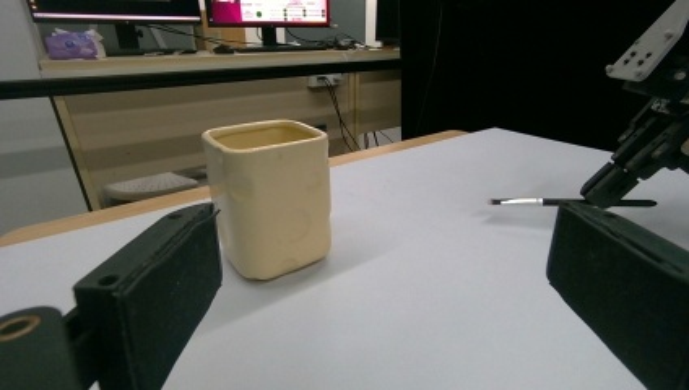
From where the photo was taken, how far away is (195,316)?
8.0cm

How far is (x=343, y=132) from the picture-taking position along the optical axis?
182.5 centimetres

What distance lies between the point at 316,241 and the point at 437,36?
1.456 m

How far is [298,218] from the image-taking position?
27.2 cm

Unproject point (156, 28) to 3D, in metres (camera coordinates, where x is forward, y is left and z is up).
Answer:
(1.707, 0.919, 0.814)

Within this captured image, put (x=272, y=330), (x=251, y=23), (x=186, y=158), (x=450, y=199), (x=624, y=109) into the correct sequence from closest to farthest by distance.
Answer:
(x=272, y=330) → (x=450, y=199) → (x=624, y=109) → (x=186, y=158) → (x=251, y=23)

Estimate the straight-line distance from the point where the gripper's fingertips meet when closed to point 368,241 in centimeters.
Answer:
22.5

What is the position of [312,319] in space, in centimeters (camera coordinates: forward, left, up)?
(24.3, 2.2, -8.6)

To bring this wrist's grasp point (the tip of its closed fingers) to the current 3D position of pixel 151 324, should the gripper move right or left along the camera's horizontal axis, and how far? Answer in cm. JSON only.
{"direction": "left", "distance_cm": 4.5}

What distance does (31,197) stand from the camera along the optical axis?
113.5 centimetres

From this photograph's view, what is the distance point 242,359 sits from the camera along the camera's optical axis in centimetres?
21.3

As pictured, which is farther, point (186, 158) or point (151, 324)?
point (186, 158)

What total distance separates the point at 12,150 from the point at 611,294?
1473mm

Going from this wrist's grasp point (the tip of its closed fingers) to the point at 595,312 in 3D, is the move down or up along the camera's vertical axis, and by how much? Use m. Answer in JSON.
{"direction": "down", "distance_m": 0.018}

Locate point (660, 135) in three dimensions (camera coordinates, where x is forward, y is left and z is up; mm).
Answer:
(308, -277, 52)

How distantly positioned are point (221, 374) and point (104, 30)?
186.3 centimetres

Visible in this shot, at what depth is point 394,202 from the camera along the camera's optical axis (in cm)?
41.6

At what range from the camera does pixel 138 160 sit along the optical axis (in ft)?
4.322

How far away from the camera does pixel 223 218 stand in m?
0.273

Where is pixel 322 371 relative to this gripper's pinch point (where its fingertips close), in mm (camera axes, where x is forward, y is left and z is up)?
(90, 23, -95)

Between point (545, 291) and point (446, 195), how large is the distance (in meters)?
0.182

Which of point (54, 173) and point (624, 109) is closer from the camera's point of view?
point (624, 109)

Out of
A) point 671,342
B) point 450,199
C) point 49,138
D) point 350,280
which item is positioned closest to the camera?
point 671,342

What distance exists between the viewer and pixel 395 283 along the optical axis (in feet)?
0.910

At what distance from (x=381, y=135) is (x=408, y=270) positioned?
1.822 m

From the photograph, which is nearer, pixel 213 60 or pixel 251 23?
pixel 213 60

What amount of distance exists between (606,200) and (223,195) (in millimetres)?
345
